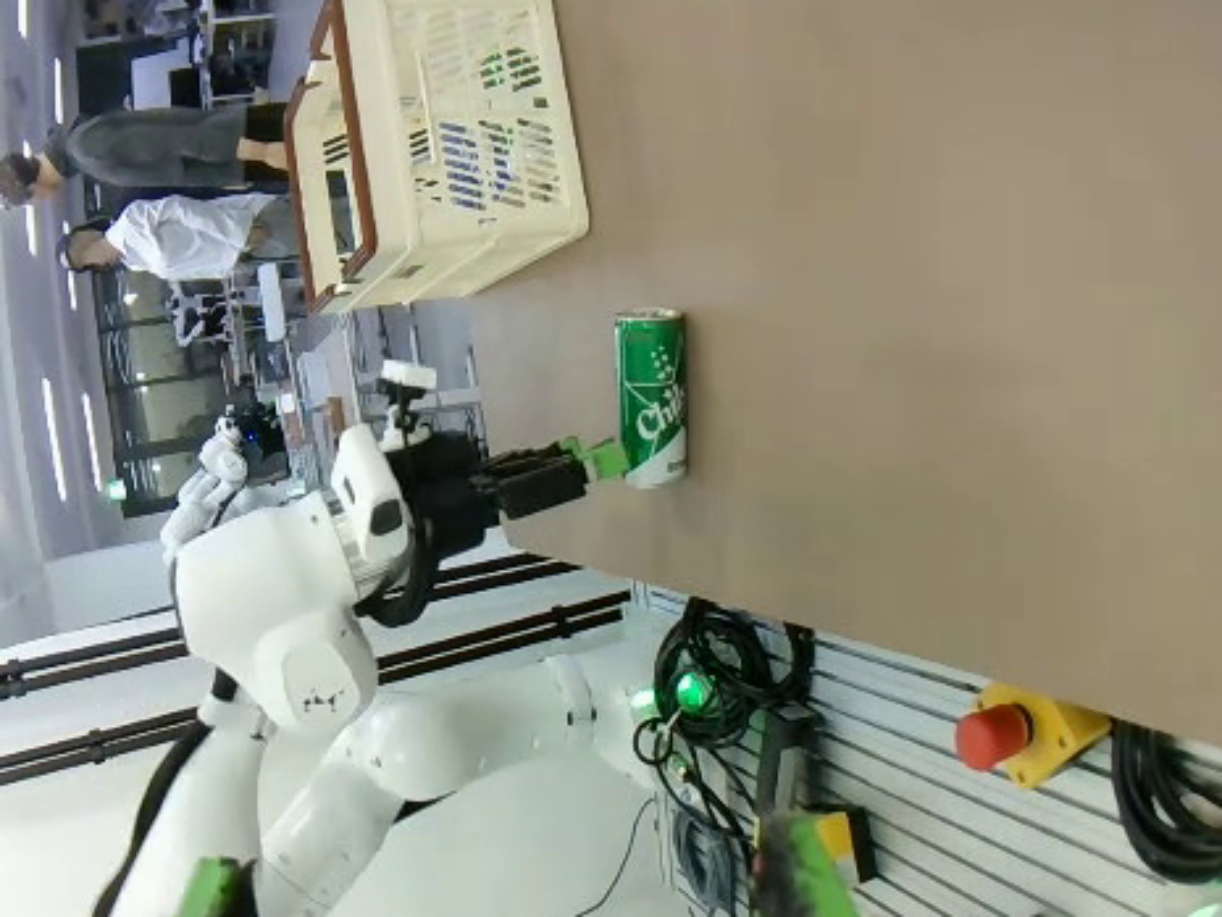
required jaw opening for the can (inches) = 2.1
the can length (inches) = 5.5
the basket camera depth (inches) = 29.3
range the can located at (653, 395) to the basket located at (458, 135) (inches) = 11.4
